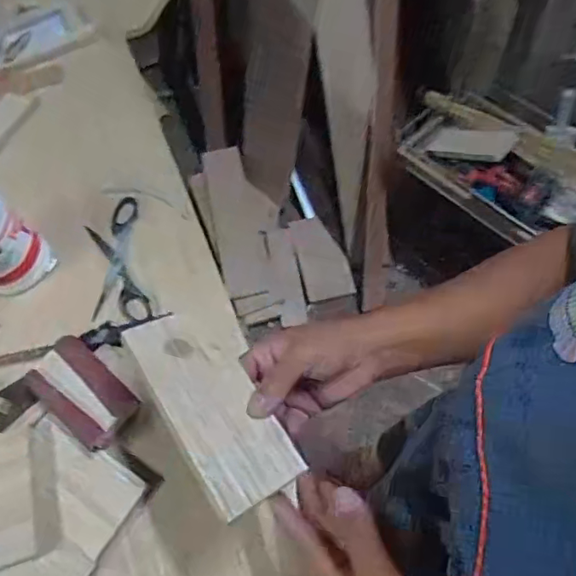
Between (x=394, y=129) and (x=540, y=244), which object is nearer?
(x=540, y=244)

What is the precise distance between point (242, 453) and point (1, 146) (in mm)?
603

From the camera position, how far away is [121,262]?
57.6cm

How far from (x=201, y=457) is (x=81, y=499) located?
0.178m

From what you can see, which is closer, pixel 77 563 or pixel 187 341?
pixel 187 341

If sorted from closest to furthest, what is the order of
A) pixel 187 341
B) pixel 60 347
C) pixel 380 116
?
pixel 187 341
pixel 60 347
pixel 380 116

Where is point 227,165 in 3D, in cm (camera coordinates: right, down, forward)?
(-17.6, -35.4, 150.5)

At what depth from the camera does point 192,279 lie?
0.622m

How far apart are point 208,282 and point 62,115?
316mm

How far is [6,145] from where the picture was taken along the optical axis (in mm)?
722

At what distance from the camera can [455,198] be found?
113.7 centimetres

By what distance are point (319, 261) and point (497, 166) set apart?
0.523 metres

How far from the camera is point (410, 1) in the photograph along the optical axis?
1143 millimetres

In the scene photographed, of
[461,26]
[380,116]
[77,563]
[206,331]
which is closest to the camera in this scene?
[77,563]

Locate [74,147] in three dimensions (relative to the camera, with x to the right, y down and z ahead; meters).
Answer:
(-0.295, -0.194, 0.719)

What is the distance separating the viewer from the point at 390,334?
0.414m

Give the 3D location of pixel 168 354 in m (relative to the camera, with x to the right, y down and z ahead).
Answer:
(-0.088, 0.049, 0.380)

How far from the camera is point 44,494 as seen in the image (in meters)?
0.450

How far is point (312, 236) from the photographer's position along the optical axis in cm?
147.6

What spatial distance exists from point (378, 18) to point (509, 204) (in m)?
0.461

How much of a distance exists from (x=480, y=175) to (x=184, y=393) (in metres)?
0.914

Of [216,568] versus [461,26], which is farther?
[461,26]

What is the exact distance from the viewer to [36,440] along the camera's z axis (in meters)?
0.473
